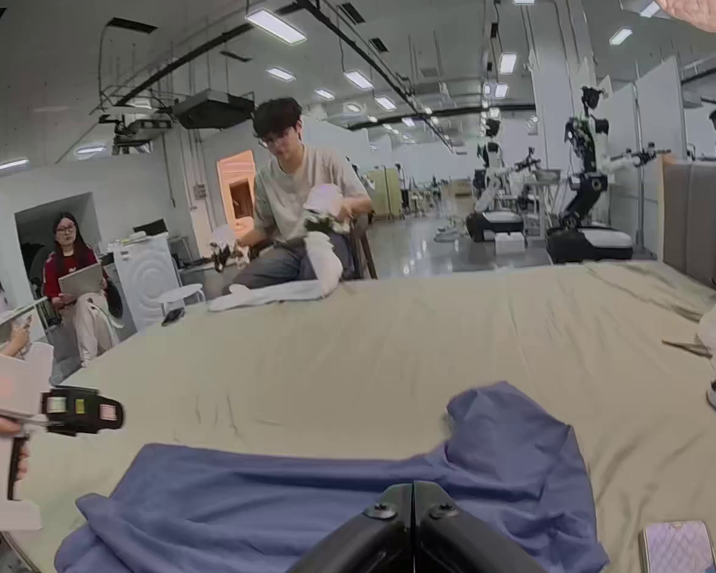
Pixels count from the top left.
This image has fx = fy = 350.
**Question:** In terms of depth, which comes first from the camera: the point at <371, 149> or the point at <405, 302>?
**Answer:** the point at <405, 302>

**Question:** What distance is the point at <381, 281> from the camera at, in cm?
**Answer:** about 116.5 cm

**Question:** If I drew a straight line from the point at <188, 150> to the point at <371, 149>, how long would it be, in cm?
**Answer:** about 420.8 cm

